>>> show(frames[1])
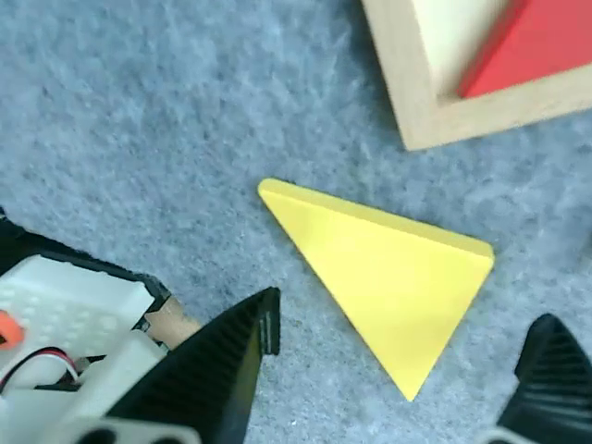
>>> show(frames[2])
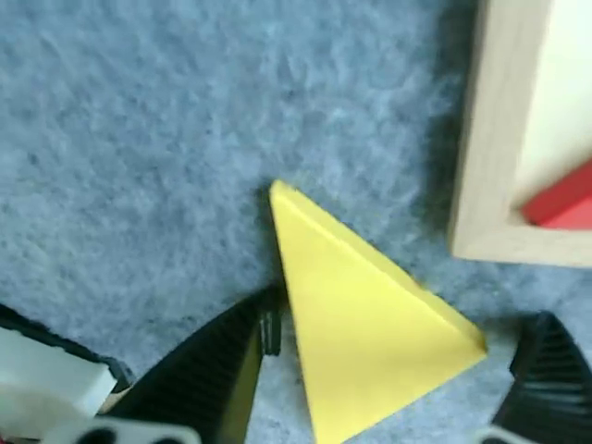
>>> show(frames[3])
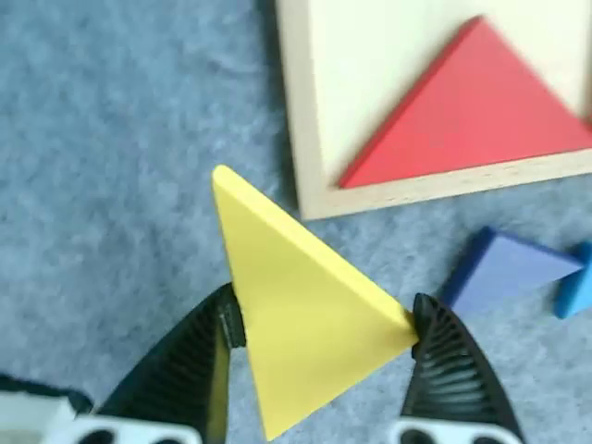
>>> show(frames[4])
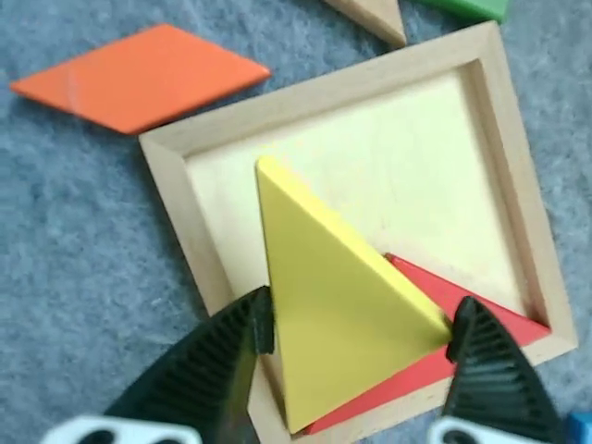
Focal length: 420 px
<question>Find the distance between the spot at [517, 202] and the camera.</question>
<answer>146 millimeters</answer>
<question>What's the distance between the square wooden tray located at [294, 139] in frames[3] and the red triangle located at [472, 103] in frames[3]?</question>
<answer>61 millimeters</answer>
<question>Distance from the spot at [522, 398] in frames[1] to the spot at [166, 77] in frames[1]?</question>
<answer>118 millimeters</answer>
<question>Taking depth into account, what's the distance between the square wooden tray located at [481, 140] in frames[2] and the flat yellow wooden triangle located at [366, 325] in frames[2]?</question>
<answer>56 millimeters</answer>
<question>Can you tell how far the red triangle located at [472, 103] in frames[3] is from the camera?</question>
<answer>140 millimeters</answer>
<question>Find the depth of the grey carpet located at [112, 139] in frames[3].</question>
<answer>141 millimeters</answer>
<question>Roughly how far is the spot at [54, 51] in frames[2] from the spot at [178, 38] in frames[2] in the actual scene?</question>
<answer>29 millimeters</answer>
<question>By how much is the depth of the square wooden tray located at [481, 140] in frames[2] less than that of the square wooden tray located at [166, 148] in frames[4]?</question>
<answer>49 millimeters</answer>
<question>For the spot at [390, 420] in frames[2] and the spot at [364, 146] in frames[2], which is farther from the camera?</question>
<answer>the spot at [390, 420] in frames[2]</answer>
